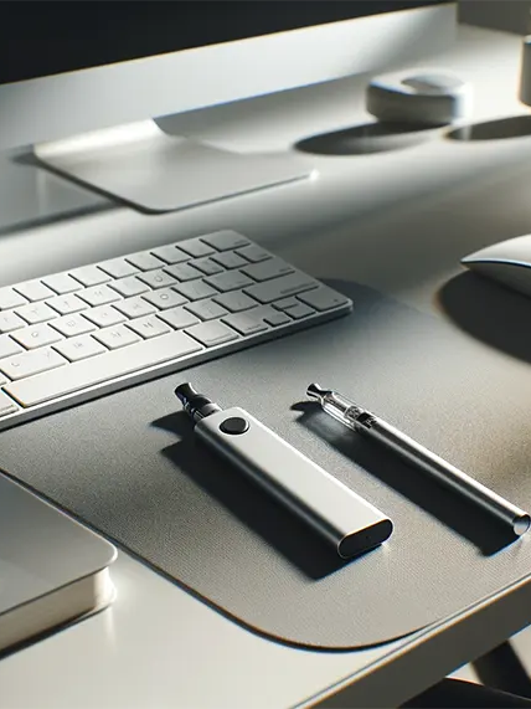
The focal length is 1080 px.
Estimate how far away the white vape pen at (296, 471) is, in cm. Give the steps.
Opposite edges: (177, 387), (377, 548)
Physical span across the view ≈ 12.6 cm
Apparent span = √((377 - 177)² + (548 - 387)²) = 257 px
Depth = focal length × physical span / apparent span = 1080 × 12.6 / 257 = 52.9 cm
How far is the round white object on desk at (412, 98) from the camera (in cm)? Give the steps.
Opposite edges: (365, 98), (471, 98)
Physical span across the view ≈ 11.2 cm
Apparent span = 471 - 365 = 106 px
Depth = focal length × physical span / apparent span = 1080 × 11.2 / 106 = 114.1 cm
